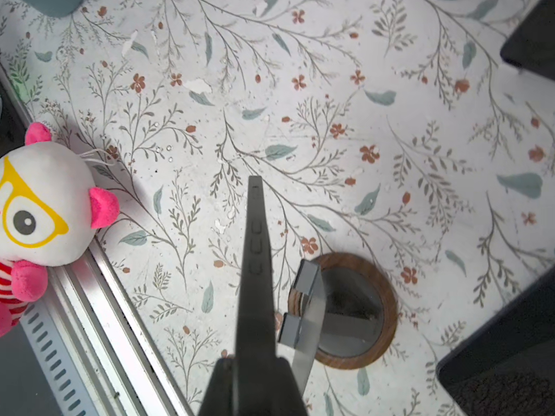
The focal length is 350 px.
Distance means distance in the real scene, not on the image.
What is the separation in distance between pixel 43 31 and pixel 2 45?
6.4 cm

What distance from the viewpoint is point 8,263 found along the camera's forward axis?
0.32 meters

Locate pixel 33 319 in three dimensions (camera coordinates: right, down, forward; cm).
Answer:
(-27.6, 11.7, 38.7)

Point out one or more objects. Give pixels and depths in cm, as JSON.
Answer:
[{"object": "phone stand", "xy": [346, 314], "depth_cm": 30.1}, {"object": "spare phone", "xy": [546, 351], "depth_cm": 29.0}]

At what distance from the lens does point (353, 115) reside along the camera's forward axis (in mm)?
325

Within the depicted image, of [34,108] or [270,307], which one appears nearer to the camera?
[270,307]

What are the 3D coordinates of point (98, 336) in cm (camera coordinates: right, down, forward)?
(-19.4, 12.8, 37.4)

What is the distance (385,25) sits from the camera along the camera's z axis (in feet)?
1.05

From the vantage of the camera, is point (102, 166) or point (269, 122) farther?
point (102, 166)

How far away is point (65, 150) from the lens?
0.33 m

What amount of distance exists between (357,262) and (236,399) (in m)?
0.25

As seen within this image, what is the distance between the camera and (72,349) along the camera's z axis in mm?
377

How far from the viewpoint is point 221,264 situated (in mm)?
348

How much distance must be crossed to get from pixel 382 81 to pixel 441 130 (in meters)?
0.07

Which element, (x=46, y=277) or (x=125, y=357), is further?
(x=125, y=357)

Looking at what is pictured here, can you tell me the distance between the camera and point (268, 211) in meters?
0.34

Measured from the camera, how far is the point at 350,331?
0.955ft

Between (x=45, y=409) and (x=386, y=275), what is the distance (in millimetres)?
386
